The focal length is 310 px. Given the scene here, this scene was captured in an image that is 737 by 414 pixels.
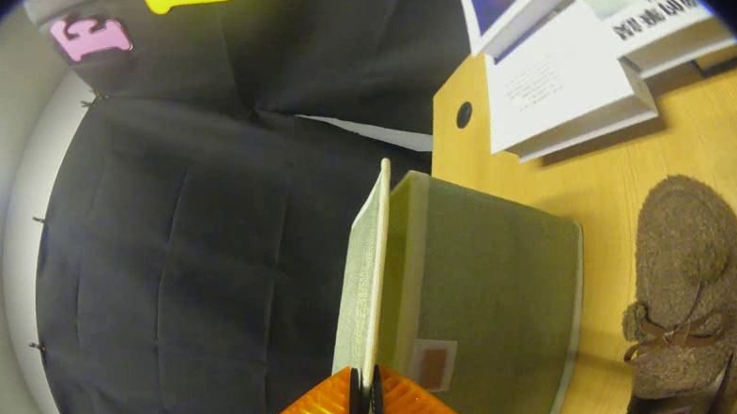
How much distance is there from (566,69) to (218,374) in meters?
1.071

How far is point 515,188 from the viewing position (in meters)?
0.354

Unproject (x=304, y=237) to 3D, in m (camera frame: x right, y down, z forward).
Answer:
(-0.189, 0.099, 0.894)

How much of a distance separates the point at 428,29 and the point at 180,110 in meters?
0.898

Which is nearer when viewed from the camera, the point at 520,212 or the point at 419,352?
the point at 419,352

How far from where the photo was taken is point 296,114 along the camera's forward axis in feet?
3.208

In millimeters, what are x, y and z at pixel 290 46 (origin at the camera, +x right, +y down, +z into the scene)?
(-182, -451, 633)

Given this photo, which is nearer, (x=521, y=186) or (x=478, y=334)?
(x=478, y=334)

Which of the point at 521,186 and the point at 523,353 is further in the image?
the point at 521,186

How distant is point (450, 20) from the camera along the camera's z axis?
46.9cm

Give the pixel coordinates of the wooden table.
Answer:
(729,139)

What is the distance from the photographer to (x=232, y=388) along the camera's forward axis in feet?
2.347

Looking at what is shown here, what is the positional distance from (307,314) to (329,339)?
0.357ft

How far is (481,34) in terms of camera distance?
268 mm

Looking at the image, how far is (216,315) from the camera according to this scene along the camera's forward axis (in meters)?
0.776

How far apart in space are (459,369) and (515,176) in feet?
0.943

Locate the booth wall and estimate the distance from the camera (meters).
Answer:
[186,252], 0.812 meters

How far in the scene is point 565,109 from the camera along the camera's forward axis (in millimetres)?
182

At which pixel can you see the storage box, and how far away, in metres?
[494,299], 0.181 metres

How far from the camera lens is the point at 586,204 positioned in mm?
234
